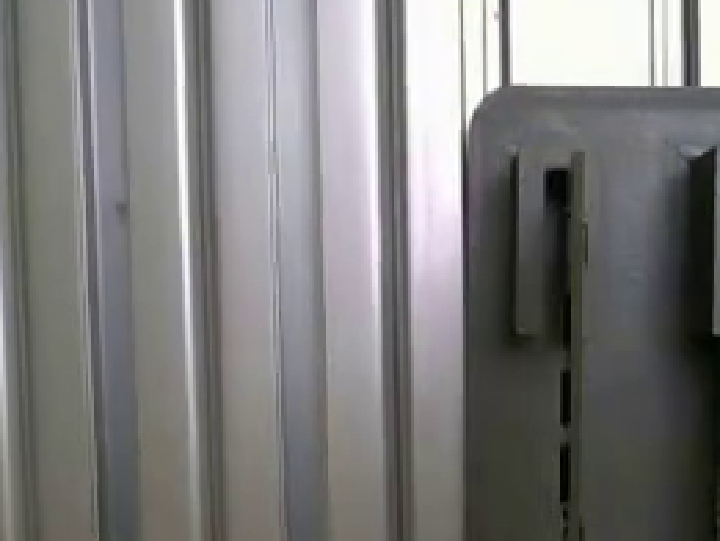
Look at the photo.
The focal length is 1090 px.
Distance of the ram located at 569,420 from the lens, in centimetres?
21.9 centimetres
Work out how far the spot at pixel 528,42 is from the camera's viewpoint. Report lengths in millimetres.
228 millimetres
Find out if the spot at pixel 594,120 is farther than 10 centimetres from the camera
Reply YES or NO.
YES
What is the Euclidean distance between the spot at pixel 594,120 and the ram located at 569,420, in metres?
0.062 metres
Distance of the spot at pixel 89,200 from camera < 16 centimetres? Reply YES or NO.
NO
